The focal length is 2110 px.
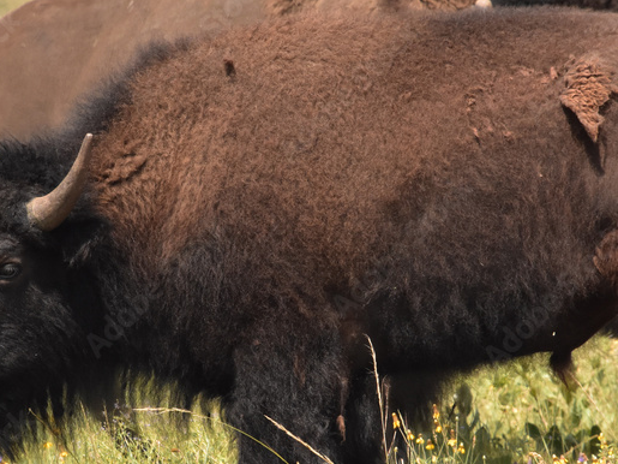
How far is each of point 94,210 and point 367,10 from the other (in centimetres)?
215

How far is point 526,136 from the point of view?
24.1ft

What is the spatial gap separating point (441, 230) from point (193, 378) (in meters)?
1.19

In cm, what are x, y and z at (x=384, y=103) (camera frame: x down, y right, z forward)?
(-46, 27, 770)

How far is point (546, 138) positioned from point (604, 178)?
0.26 metres

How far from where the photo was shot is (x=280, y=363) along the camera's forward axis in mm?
7408

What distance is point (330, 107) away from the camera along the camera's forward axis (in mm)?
7759

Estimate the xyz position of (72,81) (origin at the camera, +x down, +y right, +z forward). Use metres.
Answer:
(-0.83, -1.31, 11.67)

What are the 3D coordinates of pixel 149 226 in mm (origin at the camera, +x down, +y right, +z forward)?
(-21, -603, 7973)

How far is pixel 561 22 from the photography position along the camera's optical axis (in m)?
7.76

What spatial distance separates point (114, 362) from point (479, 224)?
6.34ft

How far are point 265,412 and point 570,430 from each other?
3.58m

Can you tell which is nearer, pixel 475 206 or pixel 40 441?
pixel 475 206

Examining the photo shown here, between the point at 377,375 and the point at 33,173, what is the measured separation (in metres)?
1.61

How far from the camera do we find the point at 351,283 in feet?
24.9

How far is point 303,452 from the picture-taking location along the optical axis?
7398 millimetres

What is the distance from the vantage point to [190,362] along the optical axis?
7.87 metres

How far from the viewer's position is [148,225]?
797 centimetres

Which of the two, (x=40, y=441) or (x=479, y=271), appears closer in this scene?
(x=479, y=271)

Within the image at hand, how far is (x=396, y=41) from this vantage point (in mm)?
8009
